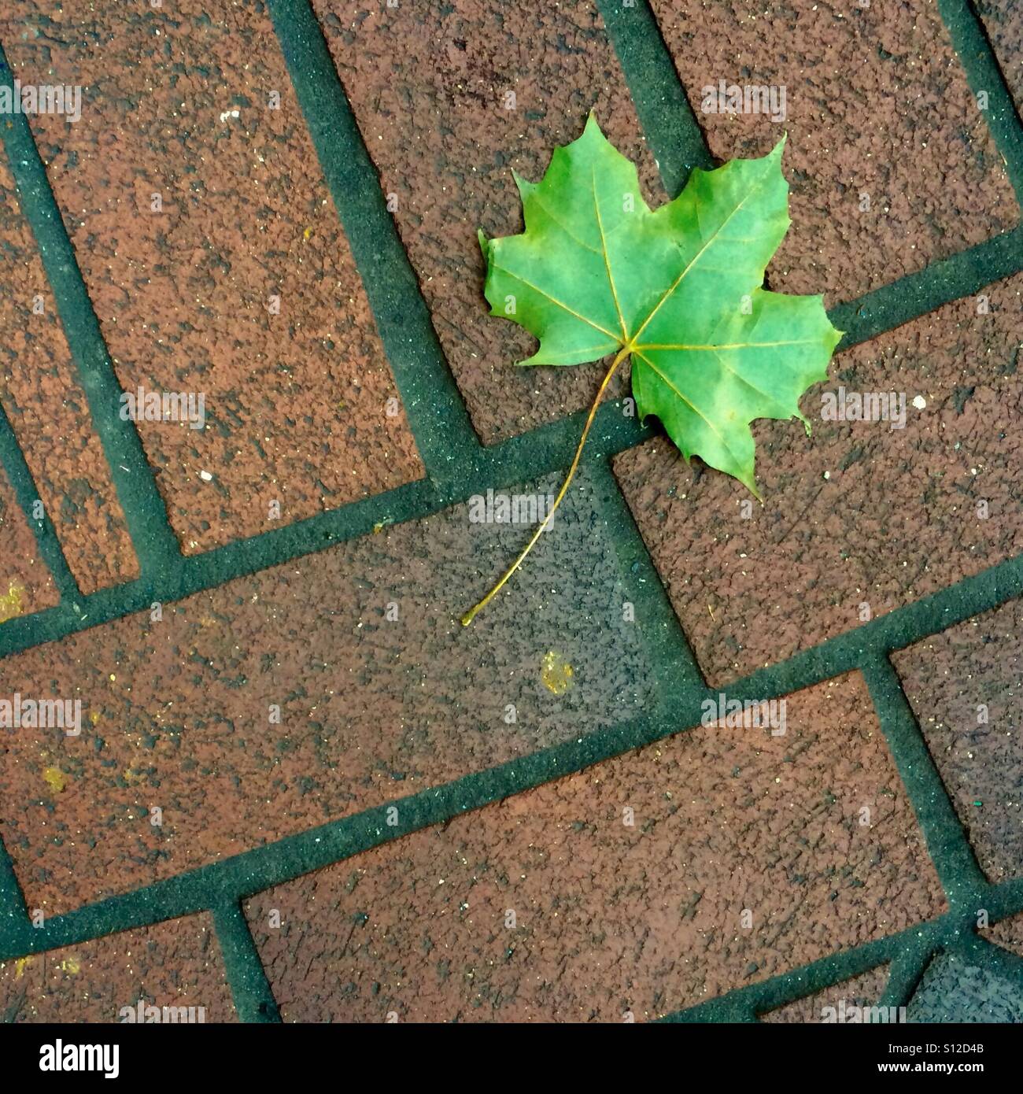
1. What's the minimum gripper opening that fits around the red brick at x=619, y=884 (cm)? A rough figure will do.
Around 8 centimeters
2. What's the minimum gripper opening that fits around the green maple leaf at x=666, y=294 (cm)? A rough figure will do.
Around 11 centimeters
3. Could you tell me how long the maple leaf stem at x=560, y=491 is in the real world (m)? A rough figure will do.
Around 0.10 meters
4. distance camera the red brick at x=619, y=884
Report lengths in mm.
Around 425 millimeters
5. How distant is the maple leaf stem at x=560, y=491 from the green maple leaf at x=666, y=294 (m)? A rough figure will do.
Around 0.07 meters
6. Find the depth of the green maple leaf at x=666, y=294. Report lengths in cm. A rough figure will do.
Around 40 centimeters
